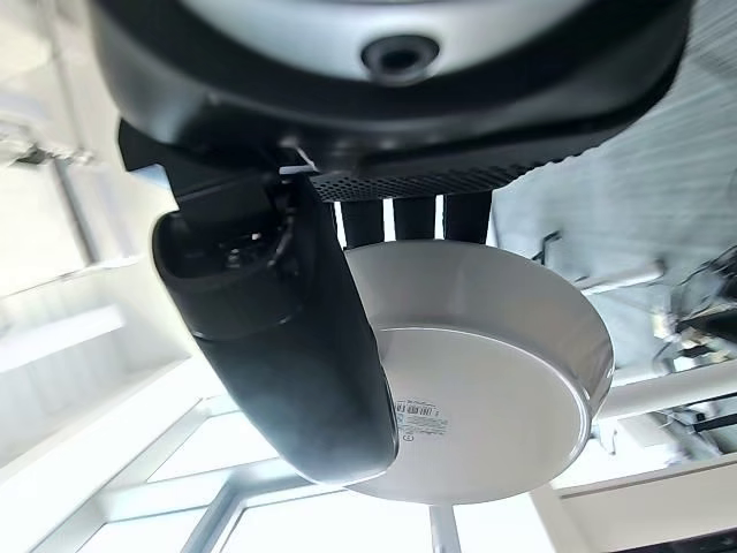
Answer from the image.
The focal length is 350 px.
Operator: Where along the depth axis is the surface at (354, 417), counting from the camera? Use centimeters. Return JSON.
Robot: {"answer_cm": 7.3}
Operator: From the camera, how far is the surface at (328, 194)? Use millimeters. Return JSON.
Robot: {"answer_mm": 85}
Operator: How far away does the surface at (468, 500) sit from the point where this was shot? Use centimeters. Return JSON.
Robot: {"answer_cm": 16.3}
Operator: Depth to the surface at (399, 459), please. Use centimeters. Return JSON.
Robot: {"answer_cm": 15.4}
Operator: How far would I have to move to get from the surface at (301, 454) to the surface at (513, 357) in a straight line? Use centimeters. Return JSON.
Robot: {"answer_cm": 7.0}
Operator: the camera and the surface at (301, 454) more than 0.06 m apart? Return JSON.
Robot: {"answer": true}
